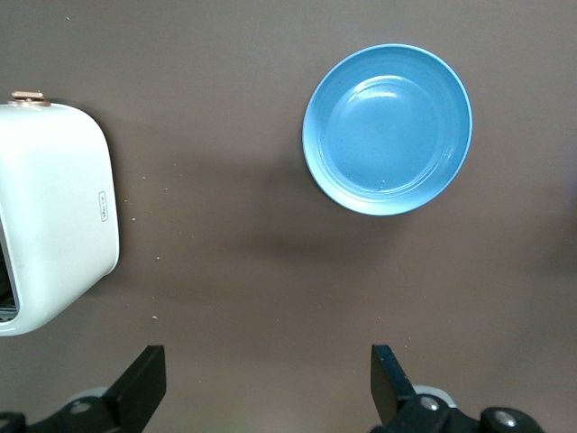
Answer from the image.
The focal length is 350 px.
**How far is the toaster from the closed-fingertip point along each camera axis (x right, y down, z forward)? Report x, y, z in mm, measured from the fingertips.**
-227, -61, 189

